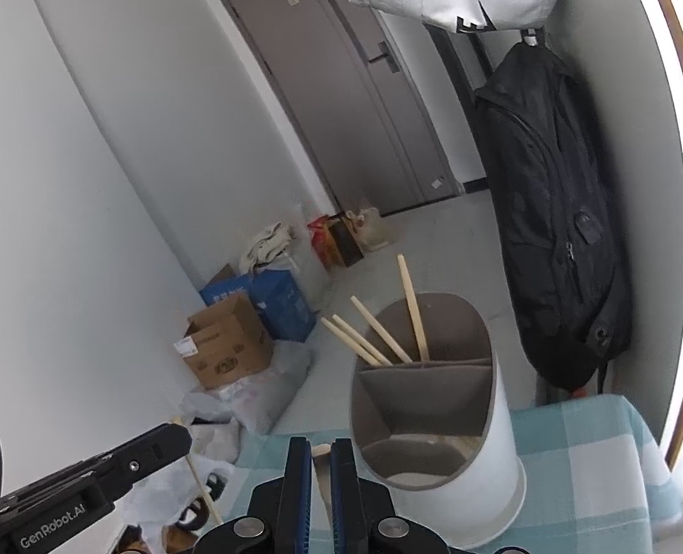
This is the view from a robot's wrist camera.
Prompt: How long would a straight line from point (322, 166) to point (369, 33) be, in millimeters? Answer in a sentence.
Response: The segment joining point (322, 166) and point (369, 33) has a length of 982 mm.

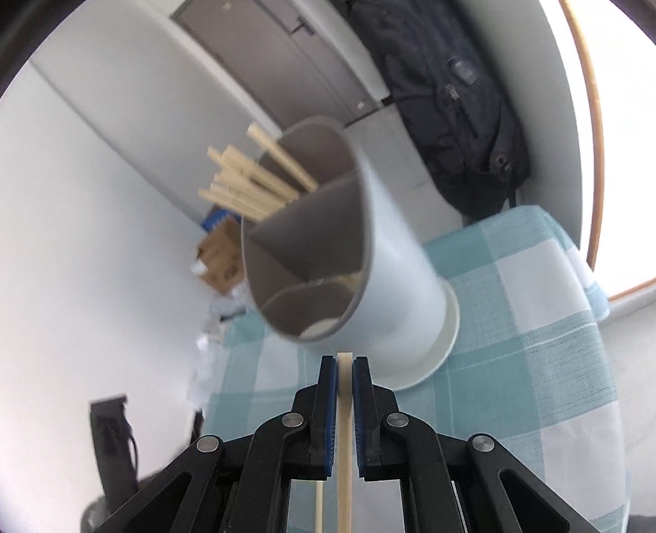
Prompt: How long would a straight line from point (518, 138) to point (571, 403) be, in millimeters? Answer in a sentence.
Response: The segment joining point (518, 138) and point (571, 403) has a length of 374 mm.

